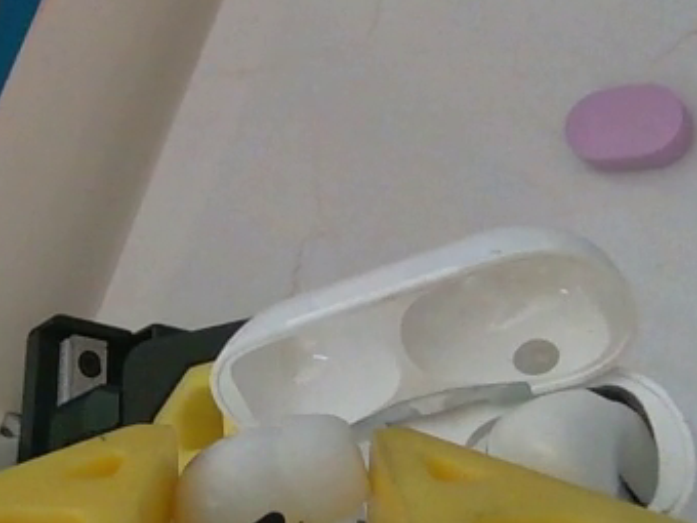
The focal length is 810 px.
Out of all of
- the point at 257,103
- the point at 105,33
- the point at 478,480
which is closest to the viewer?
the point at 478,480

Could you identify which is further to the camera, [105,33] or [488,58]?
[105,33]

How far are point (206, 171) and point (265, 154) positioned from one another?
0.063m

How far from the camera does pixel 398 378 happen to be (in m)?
0.112

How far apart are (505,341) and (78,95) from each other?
25.03 inches

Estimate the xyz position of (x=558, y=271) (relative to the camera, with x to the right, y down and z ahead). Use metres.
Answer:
(0.025, 0.001, 0.099)

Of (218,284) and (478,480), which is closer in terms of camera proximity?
(478,480)

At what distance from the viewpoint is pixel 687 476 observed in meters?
0.101

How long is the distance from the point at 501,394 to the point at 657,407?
18 millimetres

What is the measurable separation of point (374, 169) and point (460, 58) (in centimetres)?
9.1

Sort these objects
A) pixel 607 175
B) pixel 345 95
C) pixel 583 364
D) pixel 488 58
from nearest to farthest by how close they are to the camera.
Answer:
pixel 583 364 < pixel 607 175 < pixel 488 58 < pixel 345 95

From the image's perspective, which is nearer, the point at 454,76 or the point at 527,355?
the point at 527,355

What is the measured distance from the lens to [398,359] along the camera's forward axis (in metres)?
0.111

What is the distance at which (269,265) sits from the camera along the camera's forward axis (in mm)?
574

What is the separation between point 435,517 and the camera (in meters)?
0.073

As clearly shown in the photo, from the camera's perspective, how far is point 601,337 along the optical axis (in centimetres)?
10.2

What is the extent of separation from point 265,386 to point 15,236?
1.997ft

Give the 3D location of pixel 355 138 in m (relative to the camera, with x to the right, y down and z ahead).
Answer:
(0.004, -0.085, 0.556)

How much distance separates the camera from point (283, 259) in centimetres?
56.8

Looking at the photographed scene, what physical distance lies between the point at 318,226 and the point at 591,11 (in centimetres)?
21.9

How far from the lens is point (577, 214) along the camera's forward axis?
45.1cm

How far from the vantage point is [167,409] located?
141 millimetres

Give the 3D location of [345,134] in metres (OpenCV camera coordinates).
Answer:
(-0.003, -0.090, 0.563)
